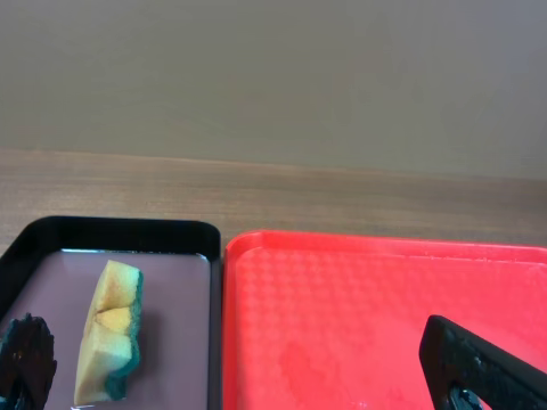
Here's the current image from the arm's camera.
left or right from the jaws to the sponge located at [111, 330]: left
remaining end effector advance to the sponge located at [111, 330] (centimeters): 11.7
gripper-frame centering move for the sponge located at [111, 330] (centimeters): 8.6 to the left; 11.4 down
